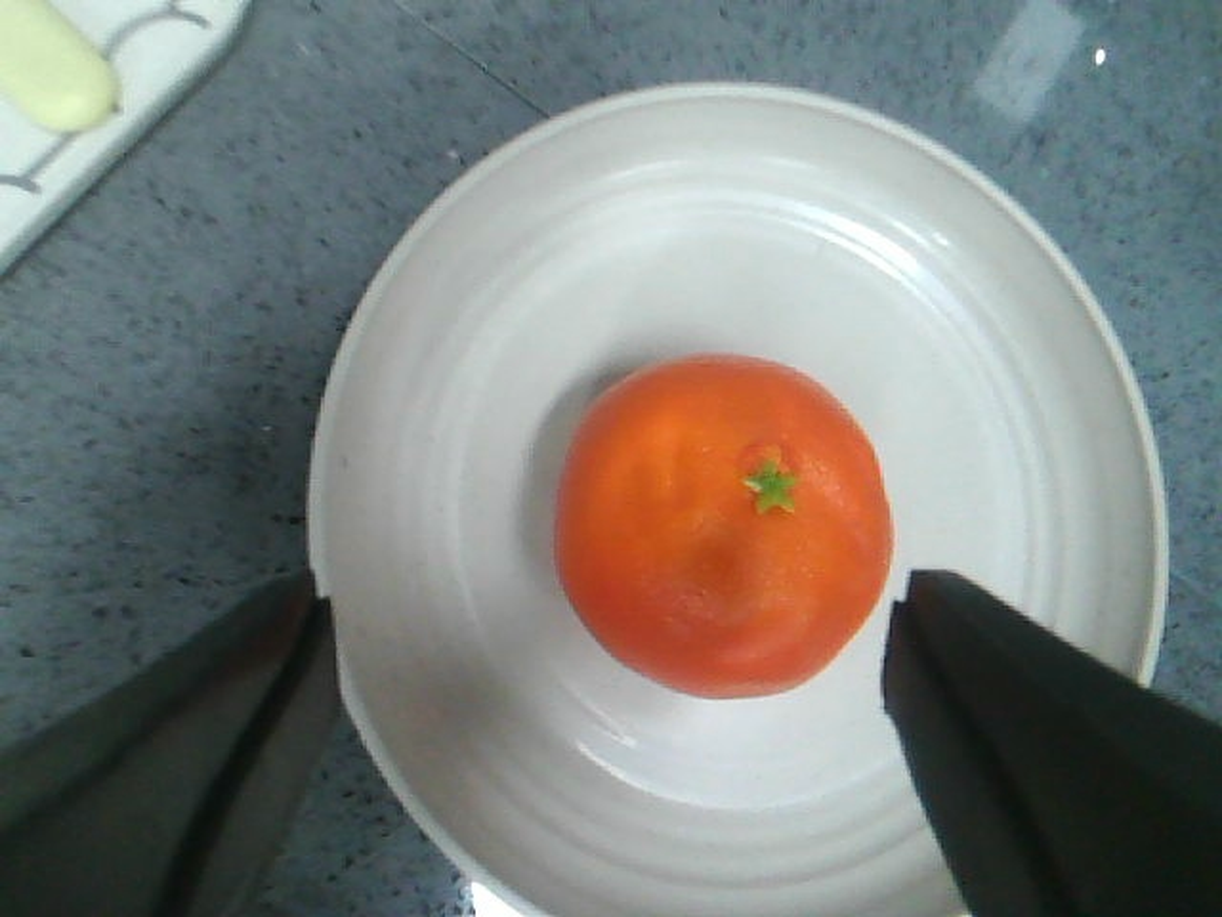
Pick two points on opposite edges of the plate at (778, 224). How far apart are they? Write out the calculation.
Real size: about 19.7 cm
Opposite edges: (310, 500), (1161, 500)
Apparent size = 1161 - 310 = 851 px
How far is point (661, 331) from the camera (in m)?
0.239
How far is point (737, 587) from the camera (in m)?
0.173
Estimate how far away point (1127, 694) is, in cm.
7.8
